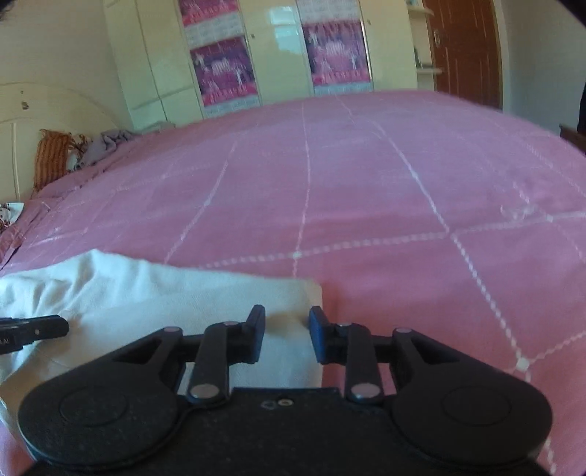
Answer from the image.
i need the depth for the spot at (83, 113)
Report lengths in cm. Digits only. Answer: 111.2
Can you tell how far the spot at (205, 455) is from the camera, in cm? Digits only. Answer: 3.9
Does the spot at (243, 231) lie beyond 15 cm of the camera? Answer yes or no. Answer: yes
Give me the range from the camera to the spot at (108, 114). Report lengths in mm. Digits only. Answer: 1372
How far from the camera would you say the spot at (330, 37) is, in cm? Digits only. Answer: 136.5
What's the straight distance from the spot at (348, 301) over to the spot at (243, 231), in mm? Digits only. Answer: 155
